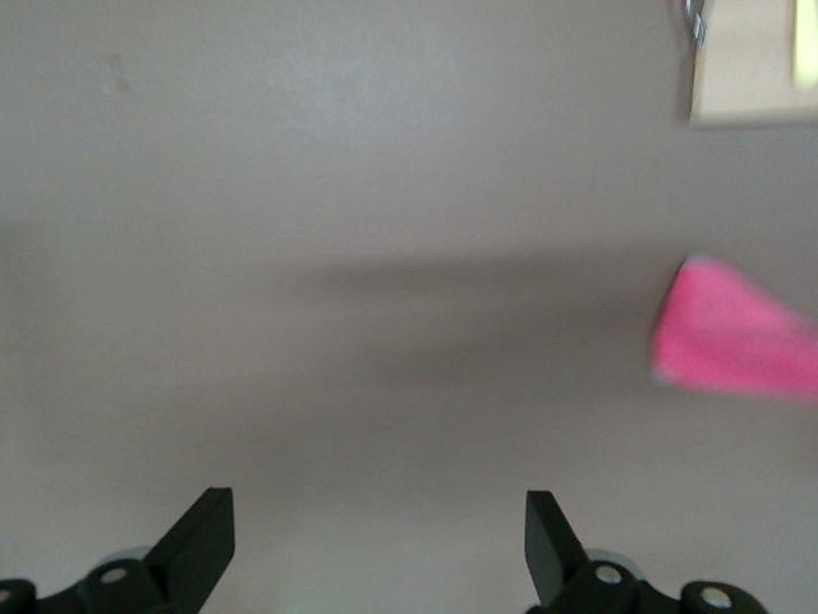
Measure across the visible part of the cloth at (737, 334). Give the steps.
True size ≈ 12.4 cm
Endpoints: (733, 392), (742, 277)
Size in the image = √((742 - 733)² + (392 - 277)²) = 115 px
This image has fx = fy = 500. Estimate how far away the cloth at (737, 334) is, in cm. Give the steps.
Distance = focal length × true size / size in the image = 500 × 12.4 / 115 = 53.9 cm
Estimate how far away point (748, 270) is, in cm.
48.4
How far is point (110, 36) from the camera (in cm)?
41.2
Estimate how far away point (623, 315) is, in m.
0.49
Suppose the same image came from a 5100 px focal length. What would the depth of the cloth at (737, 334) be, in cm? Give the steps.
Distance = focal length × true size / size in the image = 5100 × 12.4 / 115 = 549.9 cm
